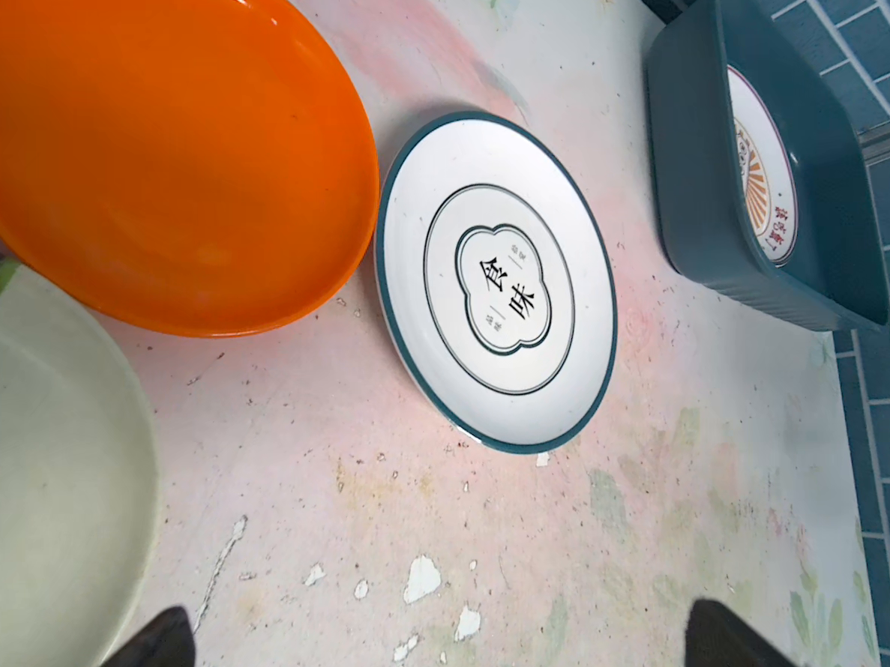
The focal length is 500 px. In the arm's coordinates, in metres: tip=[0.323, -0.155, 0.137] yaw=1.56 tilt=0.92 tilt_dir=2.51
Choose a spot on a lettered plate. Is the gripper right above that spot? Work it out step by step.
Lettered plate: pixel (496, 286)
Going straight down, the gripper lands at: (230, 548)
Offset right in the picture ≈ 0.138 m
Offset up in the picture ≈ 0.122 m
Picture right, in the arm's axes = (cos(yaw), sin(yaw)) = (cos(1.56), sin(1.56)) = (0.011, 1.000)
Picture up, in the arm's axes = (-sin(yaw), cos(yaw)) = (-1.000, 0.011)
Move = offset right × picture right + offset up × picture up = 0.138 × (0.011, 1.000) + 0.122 × (-1.000, 0.011) = (-0.120, 0.139) m
New position = tip + move = (0.323, -0.155) + (-0.120, 0.139) = (0.203, -0.016) m
Length of the move = √((-0.120)² + 0.139²) = 0.184 m
Lined up (within 0.02 m)? 0.184 ≥ 0.02, so no
